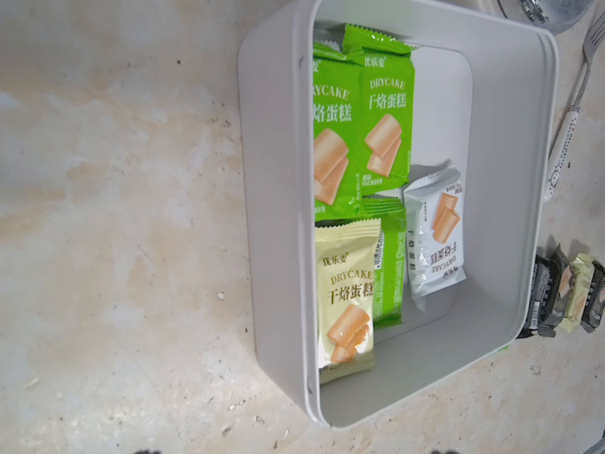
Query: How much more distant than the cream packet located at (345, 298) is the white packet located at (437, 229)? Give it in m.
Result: 0.06
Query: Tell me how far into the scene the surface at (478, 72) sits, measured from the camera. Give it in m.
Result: 0.26
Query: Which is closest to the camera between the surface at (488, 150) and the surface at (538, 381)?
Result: surface at (488, 150)
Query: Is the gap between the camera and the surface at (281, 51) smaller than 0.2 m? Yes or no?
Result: yes
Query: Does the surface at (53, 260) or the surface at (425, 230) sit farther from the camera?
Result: surface at (425, 230)
